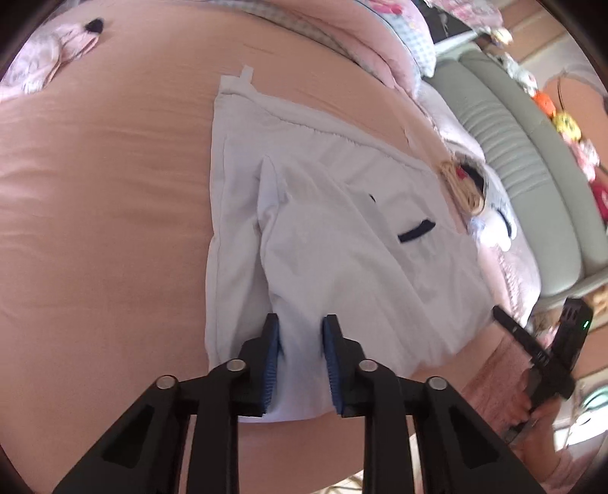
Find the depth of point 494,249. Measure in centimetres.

That's 49 centimetres.

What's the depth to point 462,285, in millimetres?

The camera is 239 millimetres from point 462,285.

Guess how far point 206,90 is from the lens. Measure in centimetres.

Depth: 17 centimetres.

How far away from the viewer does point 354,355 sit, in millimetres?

81 millimetres or so.

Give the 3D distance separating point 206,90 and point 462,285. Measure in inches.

That's roughly 14 inches.

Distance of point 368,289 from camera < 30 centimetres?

Yes

